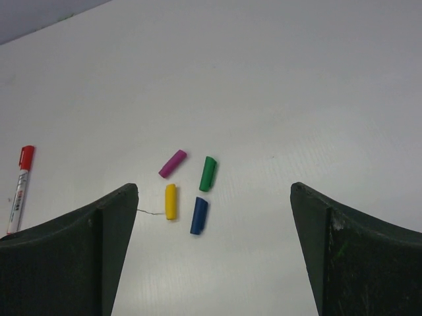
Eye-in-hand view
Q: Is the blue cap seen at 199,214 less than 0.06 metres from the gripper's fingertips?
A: no
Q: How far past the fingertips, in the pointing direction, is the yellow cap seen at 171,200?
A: 0.07 metres
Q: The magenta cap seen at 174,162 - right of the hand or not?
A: no
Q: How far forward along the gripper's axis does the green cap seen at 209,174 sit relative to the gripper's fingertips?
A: 0.10 metres
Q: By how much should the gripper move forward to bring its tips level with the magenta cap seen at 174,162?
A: 0.12 metres
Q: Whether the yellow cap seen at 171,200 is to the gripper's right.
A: no
